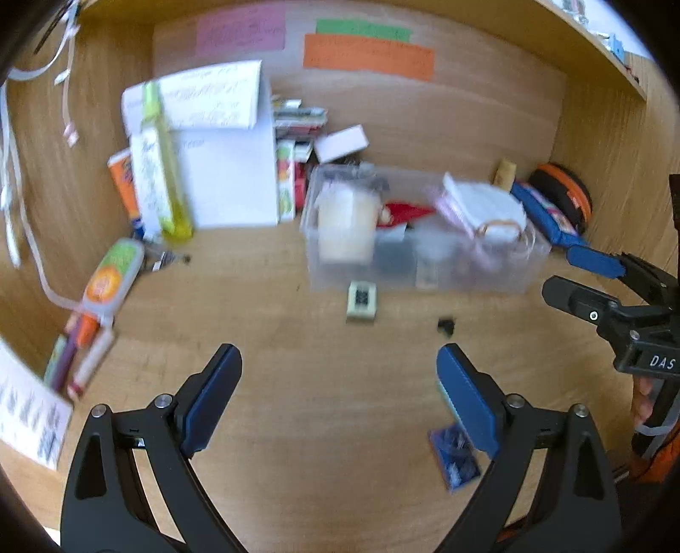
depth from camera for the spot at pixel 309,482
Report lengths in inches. 5.1
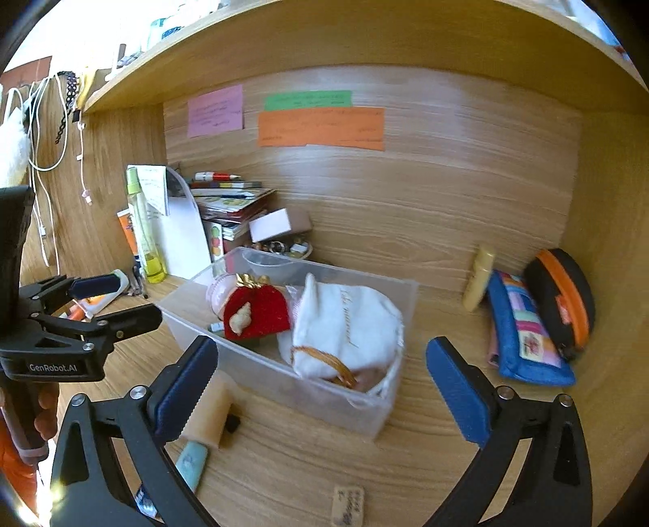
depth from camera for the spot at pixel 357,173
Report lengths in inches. 13.9
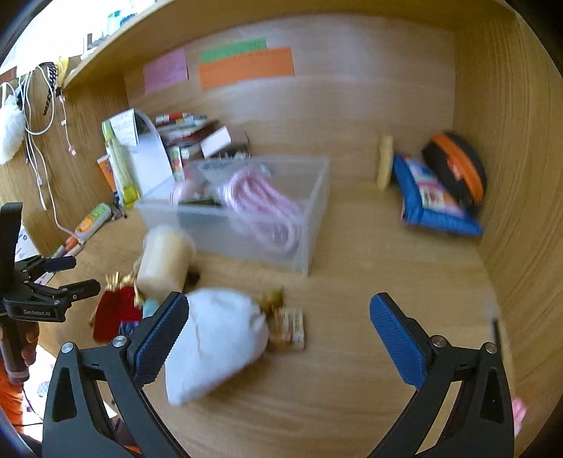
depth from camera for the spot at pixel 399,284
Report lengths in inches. 8.4
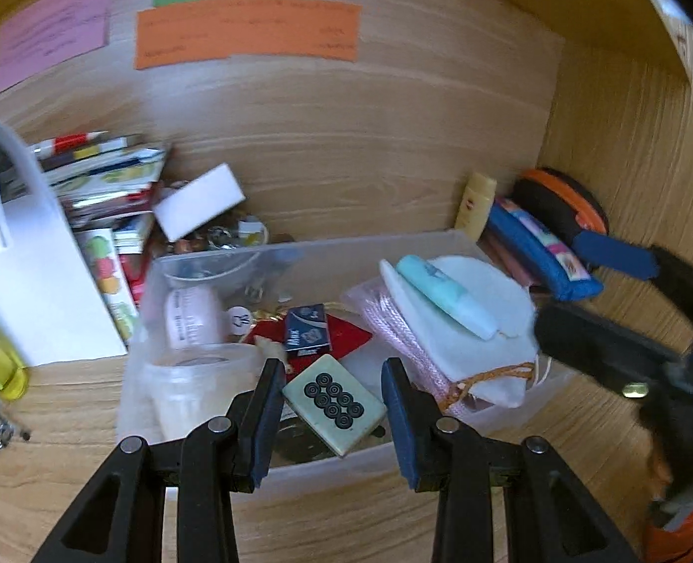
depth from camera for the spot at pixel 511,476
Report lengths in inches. 2.3
